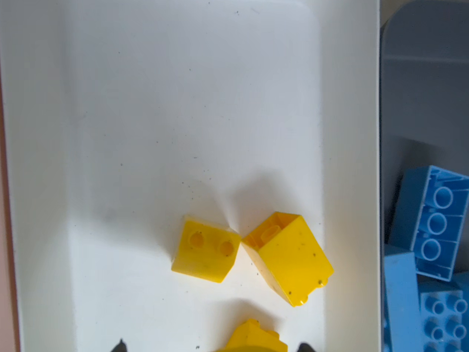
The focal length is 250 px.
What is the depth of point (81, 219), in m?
0.152
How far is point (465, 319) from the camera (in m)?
0.168
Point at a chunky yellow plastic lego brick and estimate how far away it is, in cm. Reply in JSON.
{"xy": [285, 252], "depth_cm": 13.6}
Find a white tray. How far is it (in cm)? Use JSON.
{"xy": [199, 105], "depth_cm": 16.0}
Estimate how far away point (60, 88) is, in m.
0.145
